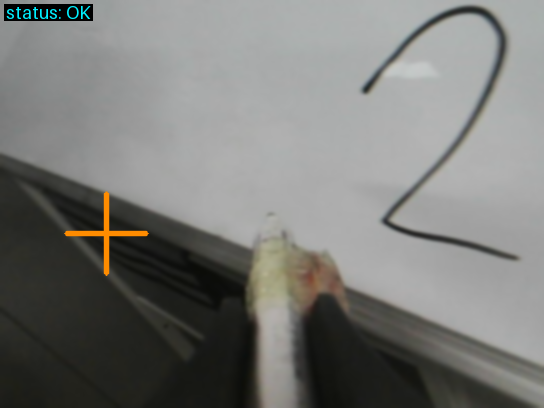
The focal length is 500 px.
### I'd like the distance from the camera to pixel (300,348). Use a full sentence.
Seen from the camera, pixel (300,348) lies at a depth of 0.092m.

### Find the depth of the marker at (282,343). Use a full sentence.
The marker at (282,343) has a depth from the camera of 0.093m.

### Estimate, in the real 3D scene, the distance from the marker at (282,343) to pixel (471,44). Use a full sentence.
The vector from the marker at (282,343) to pixel (471,44) has a length of 0.173m.

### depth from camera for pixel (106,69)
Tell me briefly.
Along the camera's viewing axis, pixel (106,69) is 0.439m out.

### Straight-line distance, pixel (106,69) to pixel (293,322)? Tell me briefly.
Taking depth into account, pixel (106,69) and pixel (293,322) are 0.396m apart.

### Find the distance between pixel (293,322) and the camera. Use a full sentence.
As far as I can tell, pixel (293,322) is 0.099m from the camera.

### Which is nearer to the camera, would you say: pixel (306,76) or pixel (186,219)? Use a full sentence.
Comparing pixel (306,76) and pixel (186,219), the smaller distance from the camera belongs to pixel (306,76).

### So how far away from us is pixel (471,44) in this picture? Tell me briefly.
The camera is separated from pixel (471,44) by 0.212m.

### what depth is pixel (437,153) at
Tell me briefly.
The depth at pixel (437,153) is 0.232m.

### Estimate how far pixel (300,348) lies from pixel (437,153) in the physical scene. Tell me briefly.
The distance separating pixel (437,153) and pixel (300,348) is roughly 0.164m.

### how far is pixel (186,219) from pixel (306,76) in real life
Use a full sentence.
The direct distance between pixel (306,76) and pixel (186,219) works out to 0.166m.

